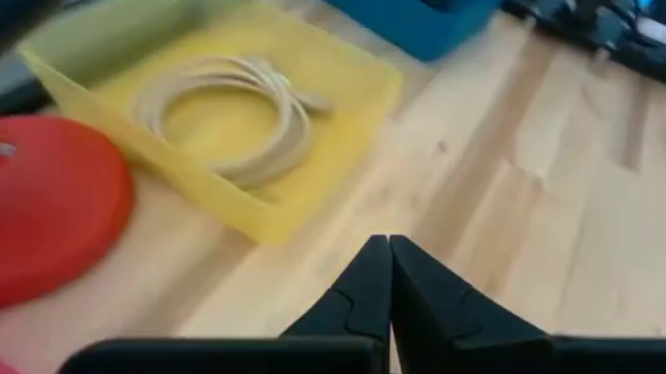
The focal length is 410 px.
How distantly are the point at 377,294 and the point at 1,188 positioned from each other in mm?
310

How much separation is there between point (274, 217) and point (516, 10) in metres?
0.52

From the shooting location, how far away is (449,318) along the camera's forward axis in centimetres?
6.3

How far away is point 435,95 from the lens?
45.2 centimetres

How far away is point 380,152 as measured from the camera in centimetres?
38.9

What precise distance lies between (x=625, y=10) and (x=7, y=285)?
28.80 inches

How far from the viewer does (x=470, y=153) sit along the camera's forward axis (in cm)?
40.4

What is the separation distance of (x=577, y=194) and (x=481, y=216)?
11.3cm

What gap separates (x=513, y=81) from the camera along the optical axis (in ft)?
1.61

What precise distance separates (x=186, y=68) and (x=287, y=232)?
194 mm

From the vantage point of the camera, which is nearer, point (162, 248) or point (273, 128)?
point (162, 248)

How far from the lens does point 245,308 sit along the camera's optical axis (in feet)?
0.93

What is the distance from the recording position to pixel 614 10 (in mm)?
552

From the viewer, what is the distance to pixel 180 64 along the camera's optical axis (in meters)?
0.39

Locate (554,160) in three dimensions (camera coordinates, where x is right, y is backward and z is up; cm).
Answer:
(23.0, -41.6, 2.8)

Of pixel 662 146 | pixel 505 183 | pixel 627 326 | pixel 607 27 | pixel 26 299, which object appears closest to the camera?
pixel 26 299

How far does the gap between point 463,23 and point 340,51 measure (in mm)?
182

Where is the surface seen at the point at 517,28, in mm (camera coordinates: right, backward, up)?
(261, -569, 224)

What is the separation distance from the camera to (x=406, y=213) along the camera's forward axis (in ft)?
1.14

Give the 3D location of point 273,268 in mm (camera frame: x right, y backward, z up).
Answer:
(-43, -302, -59)

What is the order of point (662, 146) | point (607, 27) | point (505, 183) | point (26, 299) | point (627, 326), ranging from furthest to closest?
1. point (607, 27)
2. point (662, 146)
3. point (505, 183)
4. point (627, 326)
5. point (26, 299)

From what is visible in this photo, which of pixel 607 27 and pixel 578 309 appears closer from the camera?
pixel 578 309

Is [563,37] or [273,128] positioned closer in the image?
[273,128]
